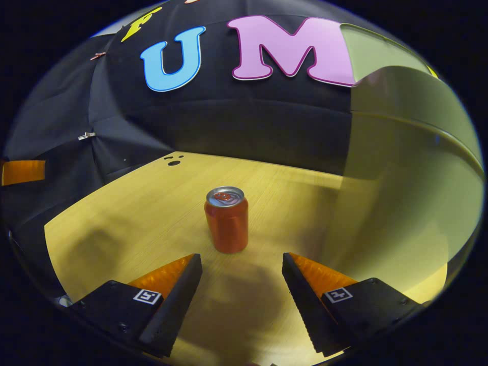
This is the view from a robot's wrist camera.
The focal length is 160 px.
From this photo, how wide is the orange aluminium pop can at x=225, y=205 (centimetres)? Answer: The real-world width of the orange aluminium pop can at x=225, y=205 is close to 5.7 cm.
